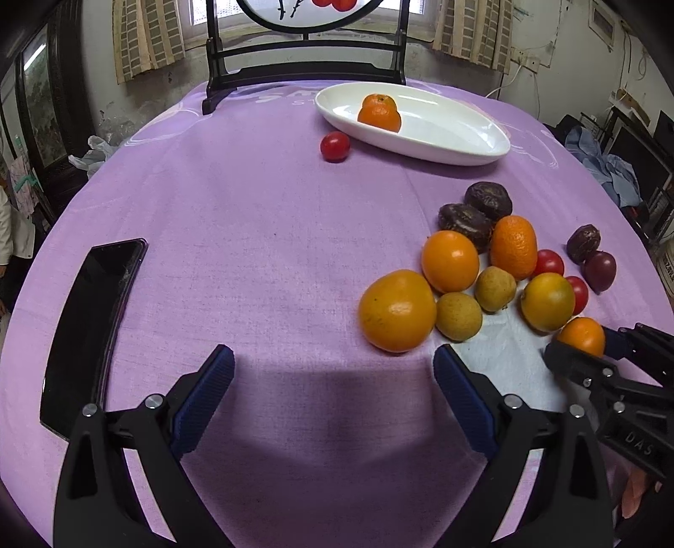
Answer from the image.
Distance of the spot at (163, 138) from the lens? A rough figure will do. 269 millimetres
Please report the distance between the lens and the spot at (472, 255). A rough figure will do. 131 millimetres
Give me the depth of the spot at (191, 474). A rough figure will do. 82 millimetres
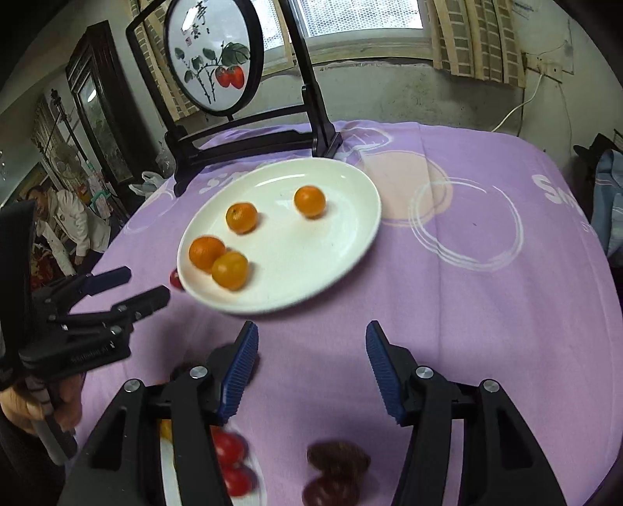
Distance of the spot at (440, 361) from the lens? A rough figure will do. 159 millimetres
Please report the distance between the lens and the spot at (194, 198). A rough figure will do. 422 millimetres
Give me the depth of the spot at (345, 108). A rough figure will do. 842 millimetres
